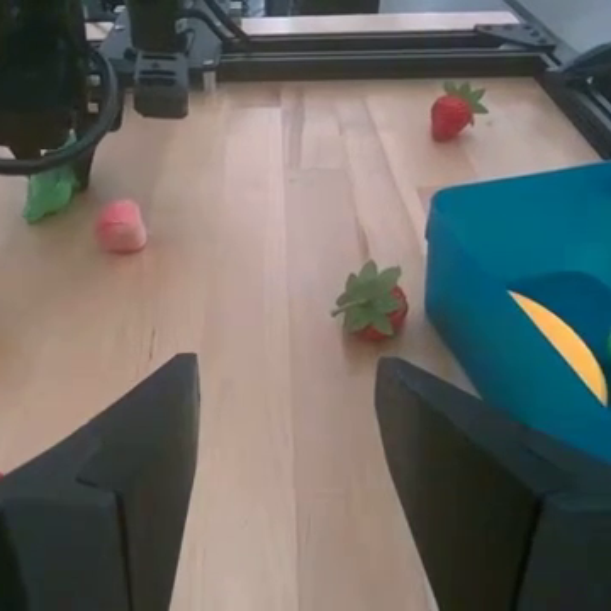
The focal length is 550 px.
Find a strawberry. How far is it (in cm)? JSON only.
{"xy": [459, 107], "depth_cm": 42.9}
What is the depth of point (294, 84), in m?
0.536
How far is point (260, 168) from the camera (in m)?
0.427
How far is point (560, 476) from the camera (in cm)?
6.3
